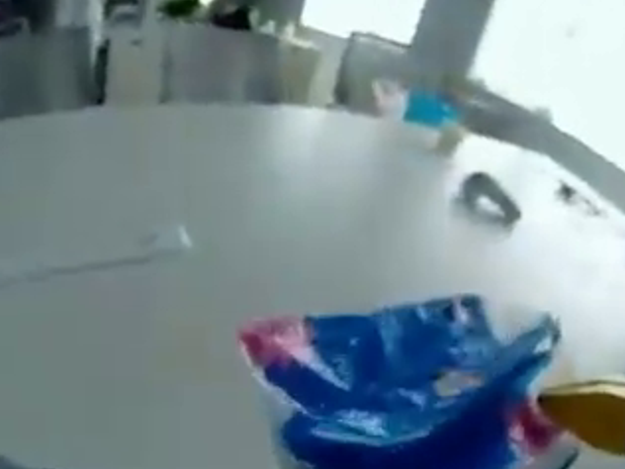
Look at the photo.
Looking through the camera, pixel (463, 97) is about 2296mm away.
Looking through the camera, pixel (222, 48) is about 1405mm away.
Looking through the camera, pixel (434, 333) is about 160mm away.
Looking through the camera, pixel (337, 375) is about 134mm away.
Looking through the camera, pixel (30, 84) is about 1125mm away.
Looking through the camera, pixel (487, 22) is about 2240mm away.
